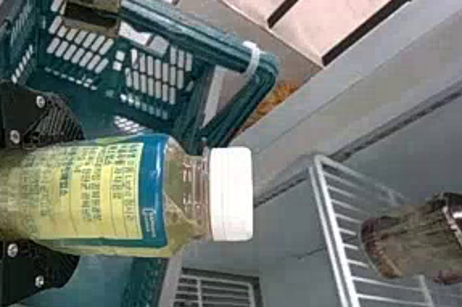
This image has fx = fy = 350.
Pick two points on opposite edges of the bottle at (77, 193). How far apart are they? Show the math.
Real size ≈ 5.0 cm
Opposite edges: (77, 142), (77, 253)
Apparent size = 253 − 142 = 111 px
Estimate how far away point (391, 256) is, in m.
0.336
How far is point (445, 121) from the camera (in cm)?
36.4
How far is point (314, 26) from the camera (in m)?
1.342
